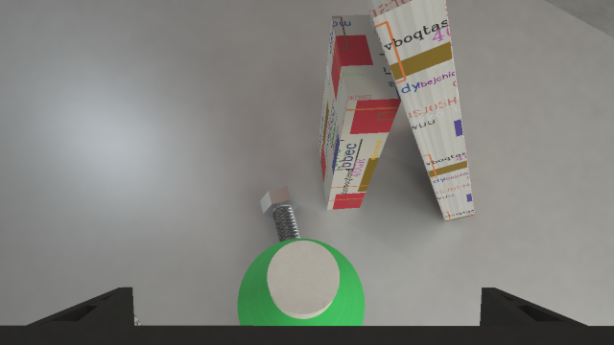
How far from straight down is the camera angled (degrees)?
31 degrees
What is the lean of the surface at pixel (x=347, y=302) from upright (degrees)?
32 degrees
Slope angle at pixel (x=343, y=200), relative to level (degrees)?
90 degrees
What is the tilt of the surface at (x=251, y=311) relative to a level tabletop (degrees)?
58 degrees
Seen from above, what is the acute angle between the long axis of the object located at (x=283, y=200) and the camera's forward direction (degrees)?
19 degrees
